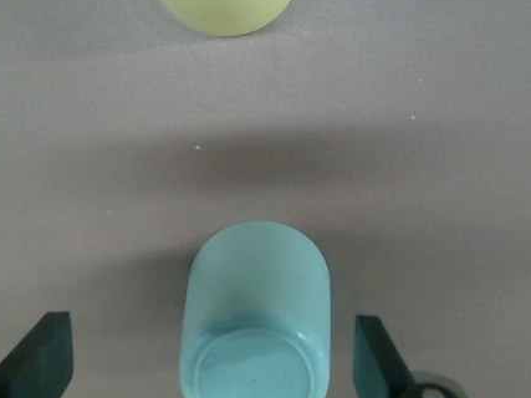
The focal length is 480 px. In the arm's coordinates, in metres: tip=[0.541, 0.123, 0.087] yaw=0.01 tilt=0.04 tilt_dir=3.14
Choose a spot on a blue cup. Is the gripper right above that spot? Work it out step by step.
Blue cup: pixel (259, 306)
Where the gripper would land: (219, 318)
Offset right in the image ≈ 0.014 m
Offset up in the image ≈ 0.004 m
Image right, in the arm's axes = (cos(yaw), sin(yaw)) = (cos(0.01), sin(0.01)) = (1.000, 0.010)
Image up, in the arm's axes = (-sin(yaw), cos(yaw)) = (-0.010, 1.000)
Move = offset right * image right + offset up * image up = 0.014 * (1.000, 0.010) + 0.004 * (-0.010, 1.000) = (0.014, 0.004) m
Target = tip + move = (0.541, 0.123) + (0.014, 0.004) = (0.555, 0.127) m
Distance to move = sqrt(0.014^2 + 0.004^2) = 0.015 m
Lined up (within 0.02 m)? 0.015 < 0.02, so yes
